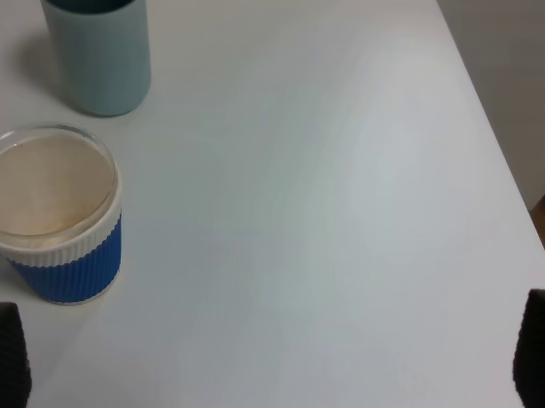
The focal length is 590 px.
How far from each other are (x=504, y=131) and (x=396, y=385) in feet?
2.418

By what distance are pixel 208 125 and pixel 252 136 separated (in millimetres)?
35

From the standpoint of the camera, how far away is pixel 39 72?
0.468 metres

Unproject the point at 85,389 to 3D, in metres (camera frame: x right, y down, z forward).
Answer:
(-0.102, 0.101, 0.325)

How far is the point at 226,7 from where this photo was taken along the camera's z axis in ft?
1.814

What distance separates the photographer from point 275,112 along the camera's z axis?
18.84 inches

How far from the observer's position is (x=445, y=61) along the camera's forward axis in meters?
0.548

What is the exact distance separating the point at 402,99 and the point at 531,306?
0.409 meters

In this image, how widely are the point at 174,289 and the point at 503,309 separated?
21.5cm

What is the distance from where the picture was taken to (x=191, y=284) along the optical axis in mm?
373

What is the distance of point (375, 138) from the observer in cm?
47.6

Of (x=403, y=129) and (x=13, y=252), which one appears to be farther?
(x=403, y=129)

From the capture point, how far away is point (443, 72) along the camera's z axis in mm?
539

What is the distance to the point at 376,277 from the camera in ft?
1.298

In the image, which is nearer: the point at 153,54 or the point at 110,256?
the point at 110,256

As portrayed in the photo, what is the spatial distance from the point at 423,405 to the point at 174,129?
259 millimetres

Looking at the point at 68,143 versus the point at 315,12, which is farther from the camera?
the point at 315,12

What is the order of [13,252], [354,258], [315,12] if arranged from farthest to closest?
[315,12]
[354,258]
[13,252]

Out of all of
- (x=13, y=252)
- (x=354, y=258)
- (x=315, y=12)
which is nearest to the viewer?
(x=13, y=252)

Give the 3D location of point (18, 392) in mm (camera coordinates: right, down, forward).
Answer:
(-48, 36, 113)

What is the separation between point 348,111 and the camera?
1.610 ft

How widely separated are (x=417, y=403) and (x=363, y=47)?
1.072 ft

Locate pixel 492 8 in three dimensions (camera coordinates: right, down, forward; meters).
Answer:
(0.283, -0.252, 0.776)
